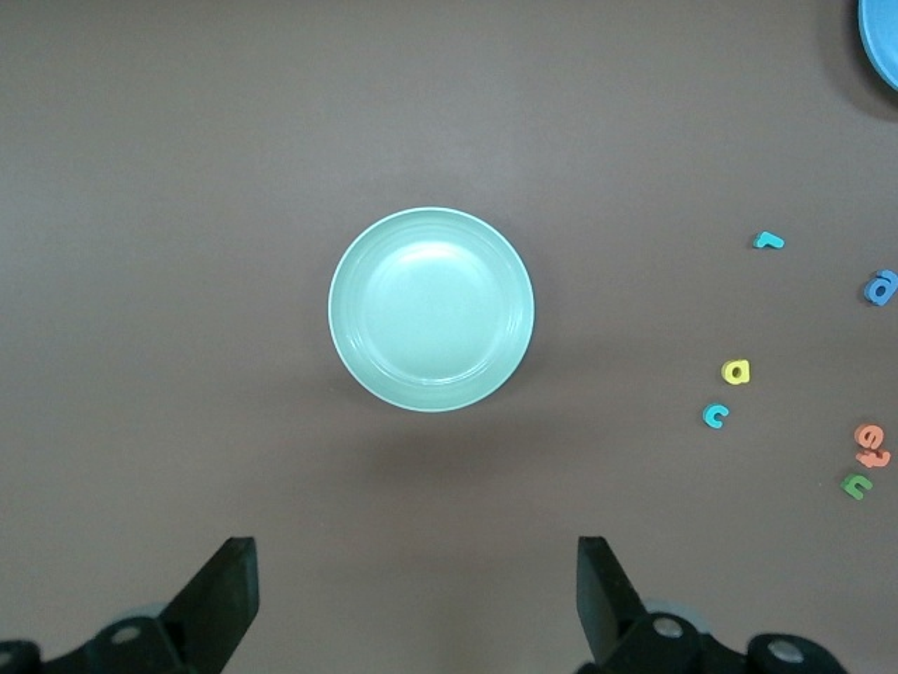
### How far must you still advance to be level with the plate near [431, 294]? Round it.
38 centimetres

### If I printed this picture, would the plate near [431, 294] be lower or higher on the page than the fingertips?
higher

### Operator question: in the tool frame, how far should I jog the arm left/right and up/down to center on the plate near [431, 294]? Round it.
left 1 centimetre, then up 8 centimetres

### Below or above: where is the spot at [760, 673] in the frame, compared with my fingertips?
below

